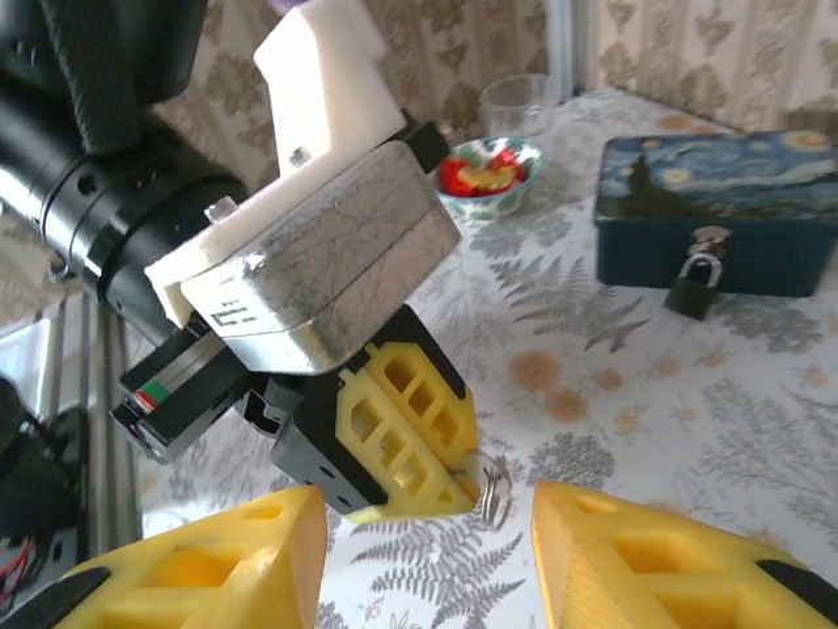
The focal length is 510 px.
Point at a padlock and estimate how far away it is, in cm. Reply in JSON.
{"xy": [694, 286], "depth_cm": 39.8}
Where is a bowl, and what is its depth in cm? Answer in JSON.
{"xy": [504, 199], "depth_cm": 50.5}
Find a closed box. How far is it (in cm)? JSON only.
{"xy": [758, 216], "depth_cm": 36.8}
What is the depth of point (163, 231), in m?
0.146
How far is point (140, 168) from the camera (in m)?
0.150
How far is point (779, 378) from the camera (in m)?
0.358
